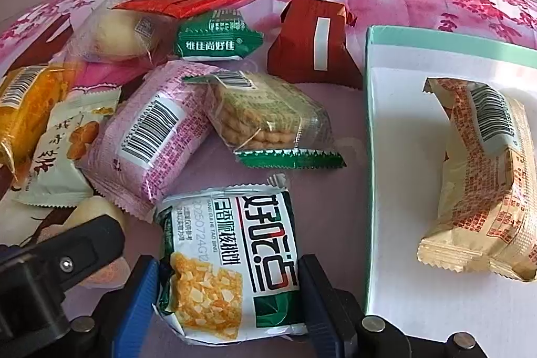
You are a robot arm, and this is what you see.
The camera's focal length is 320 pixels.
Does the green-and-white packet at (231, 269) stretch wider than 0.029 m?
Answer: yes
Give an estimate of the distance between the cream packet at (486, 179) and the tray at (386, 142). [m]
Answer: about 0.065 m
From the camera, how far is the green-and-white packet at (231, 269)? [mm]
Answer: about 112 mm
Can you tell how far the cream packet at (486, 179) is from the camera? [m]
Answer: about 0.093 m
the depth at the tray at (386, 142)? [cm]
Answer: about 15.4 cm
